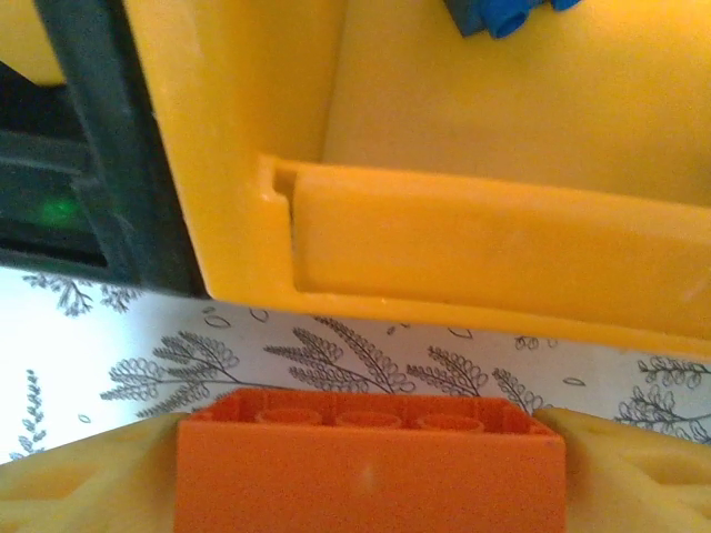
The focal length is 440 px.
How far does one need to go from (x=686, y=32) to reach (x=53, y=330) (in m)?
0.17

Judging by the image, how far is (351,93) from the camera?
0.341ft

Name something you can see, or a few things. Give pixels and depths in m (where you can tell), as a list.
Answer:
- red-orange lego [366,471]: 0.069 m
- blue lego [494,12]

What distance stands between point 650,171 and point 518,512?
0.08 m

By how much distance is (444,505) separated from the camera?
0.07 meters

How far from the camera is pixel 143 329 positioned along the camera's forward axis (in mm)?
105

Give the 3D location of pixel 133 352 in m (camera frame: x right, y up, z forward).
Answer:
(-0.055, -0.021, 0.105)

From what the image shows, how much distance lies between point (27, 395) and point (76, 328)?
0.065ft

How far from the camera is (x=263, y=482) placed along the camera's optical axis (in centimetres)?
6.9

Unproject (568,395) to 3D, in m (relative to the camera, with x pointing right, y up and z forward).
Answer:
(0.049, -0.030, 0.100)

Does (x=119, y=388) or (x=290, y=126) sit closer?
(x=290, y=126)

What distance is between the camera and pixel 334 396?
0.09 m

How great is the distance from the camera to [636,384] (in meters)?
0.10

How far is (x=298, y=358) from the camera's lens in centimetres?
10.3

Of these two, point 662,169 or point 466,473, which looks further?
point 662,169

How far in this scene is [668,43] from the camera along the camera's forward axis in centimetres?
10.4

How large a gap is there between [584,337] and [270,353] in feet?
0.22

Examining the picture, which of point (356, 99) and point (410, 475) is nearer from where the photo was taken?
point (410, 475)
